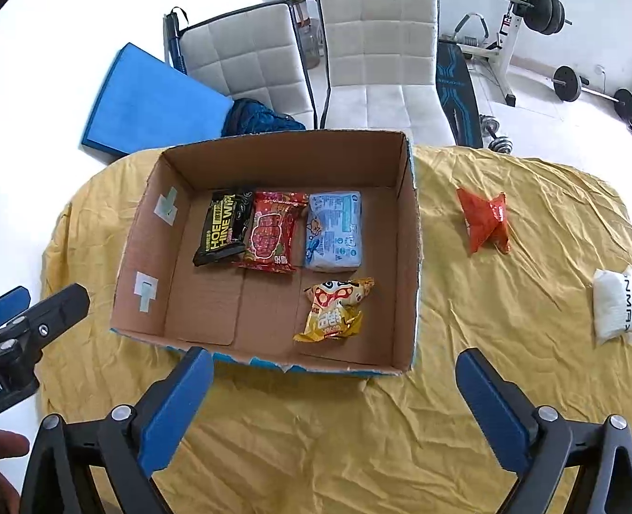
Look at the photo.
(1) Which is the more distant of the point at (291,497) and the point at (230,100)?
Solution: The point at (230,100) is further away.
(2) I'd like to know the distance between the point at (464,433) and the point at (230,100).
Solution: They're about 41.7 in apart.
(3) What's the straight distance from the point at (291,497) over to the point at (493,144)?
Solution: It's about 62.5 in.
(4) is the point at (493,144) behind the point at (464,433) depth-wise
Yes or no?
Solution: Yes
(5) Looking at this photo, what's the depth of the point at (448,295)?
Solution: That's 13.5 in.
